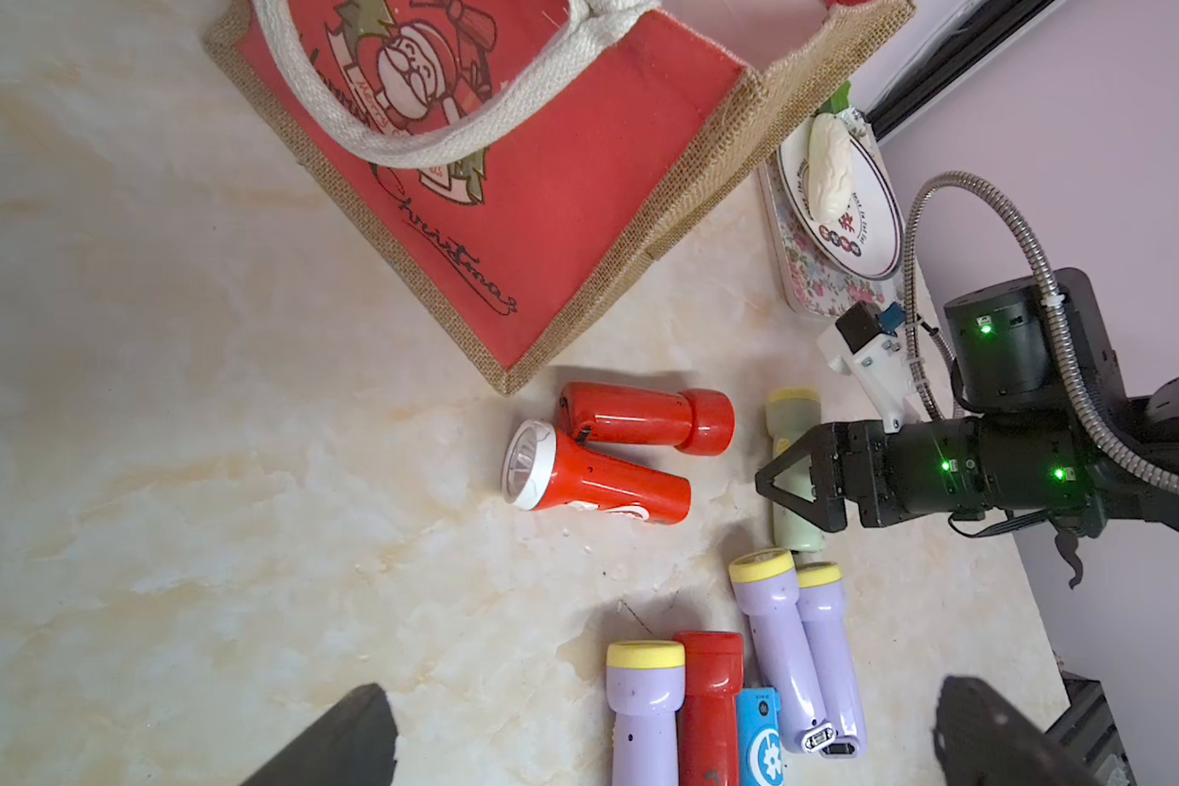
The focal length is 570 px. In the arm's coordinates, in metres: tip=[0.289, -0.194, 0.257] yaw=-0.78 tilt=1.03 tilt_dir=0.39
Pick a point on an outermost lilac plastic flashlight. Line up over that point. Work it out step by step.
Outermost lilac plastic flashlight: at (646, 682)
Where the gripper would land: (391, 697)
Offset right in the image ~ 0.124 m
Offset up in the image ~ 0.007 m
Image right, in the arm's axes = (cos(yaw), sin(yaw)) = (cos(-0.78), sin(-0.78)) = (0.711, -0.703)
Image up, in the arm's axes = (-sin(yaw), cos(yaw)) = (0.703, 0.711)
Move = offset right * image right + offset up * image up = 0.124 * (0.711, -0.703) + 0.007 * (0.703, 0.711) = (0.093, -0.082) m
New position = tip + move = (0.289, -0.194) + (0.093, -0.082) = (0.382, -0.276) m
Length of the move = sqrt(0.093**2 + (-0.082)**2) = 0.124 m
Lined up already (within 0.02 m)? 0.124 >= 0.02, so no
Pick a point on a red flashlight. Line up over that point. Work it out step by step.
Red flashlight: at (708, 725)
Where the gripper would land: (391, 697)
Offset right in the image ~ 0.172 m
Offset up in the image ~ -0.014 m
Image right, in the arm's axes = (cos(yaw), sin(yaw)) = (cos(-0.78), sin(-0.78)) = (0.711, -0.703)
Image up, in the arm's axes = (-sin(yaw), cos(yaw)) = (0.703, 0.711)
Move = offset right * image right + offset up * image up = 0.172 * (0.711, -0.703) + (-0.014) * (0.703, 0.711) = (0.112, -0.131) m
New position = tip + move = (0.289, -0.194) + (0.112, -0.131) = (0.401, -0.325) m
Length of the move = sqrt(0.112**2 + (-0.131)**2) = 0.172 m
Lined up already (within 0.02 m)? 0.172 >= 0.02, so no
